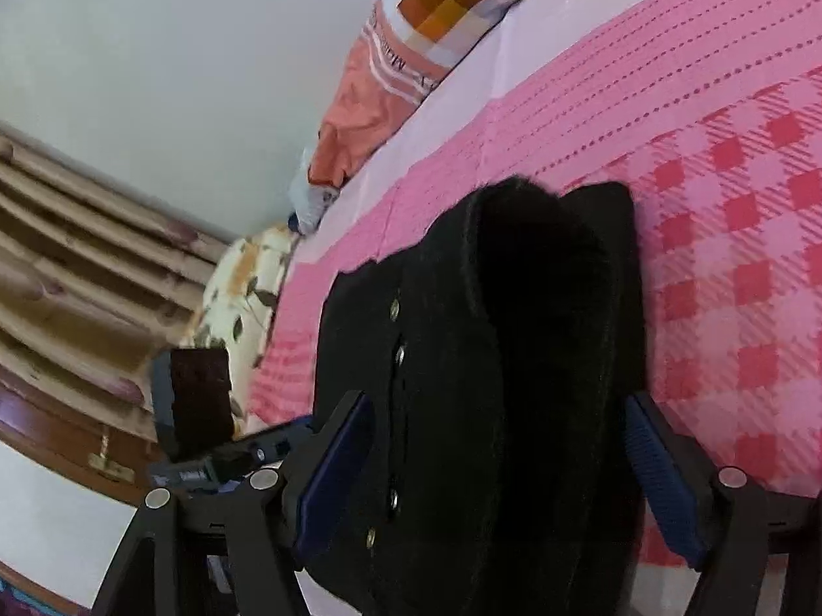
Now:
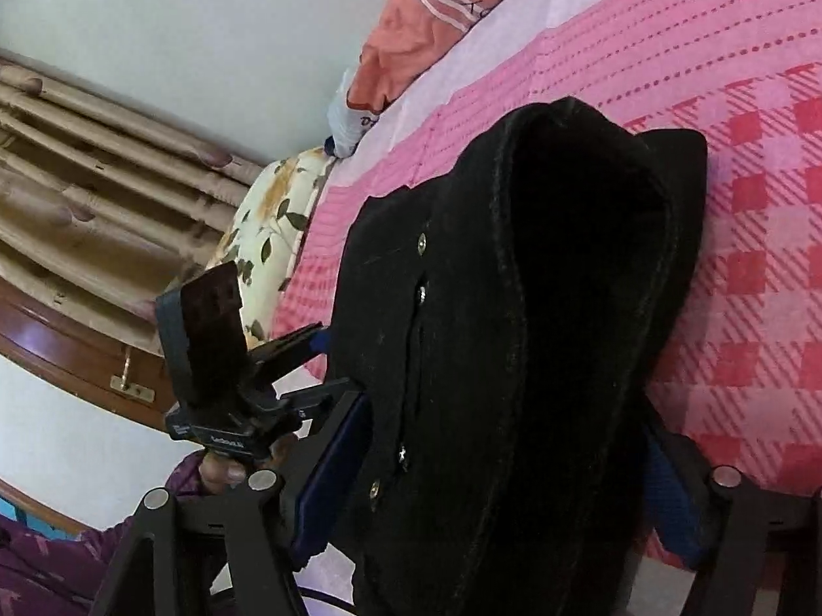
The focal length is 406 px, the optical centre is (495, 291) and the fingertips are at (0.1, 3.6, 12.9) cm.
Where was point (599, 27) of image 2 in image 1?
[540, 93]
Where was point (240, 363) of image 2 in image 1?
[226, 434]
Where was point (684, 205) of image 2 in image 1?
[621, 253]
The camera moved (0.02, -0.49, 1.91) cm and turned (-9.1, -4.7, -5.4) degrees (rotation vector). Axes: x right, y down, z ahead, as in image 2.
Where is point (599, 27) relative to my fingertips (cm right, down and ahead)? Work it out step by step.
Same point in image 1: (540, 93)
Lens distortion: too large to triangulate
Depth by eye: about 20.1 cm
Right of the camera: about 6.3 cm
Down from the camera: about -16.0 cm
From the fingertips = (right, down, depth) - fingertips = (6.3, -16.0, 20.1) - (0.1, 3.6, 12.9) = (6.2, -19.6, 7.2) cm
Between the fingers? no
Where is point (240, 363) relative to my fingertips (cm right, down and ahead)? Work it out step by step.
Same point in image 1: (226, 434)
Lens distortion: too large to triangulate
Depth by eye: about 25.6 cm
Right of the camera: about -19.1 cm
Down from the camera: about 5.4 cm
From the fingertips = (right, down, depth) - fingertips = (-19.1, 5.4, 25.6) - (0.1, 3.6, 12.9) = (-19.2, 1.8, 12.7) cm
Between the fingers? no
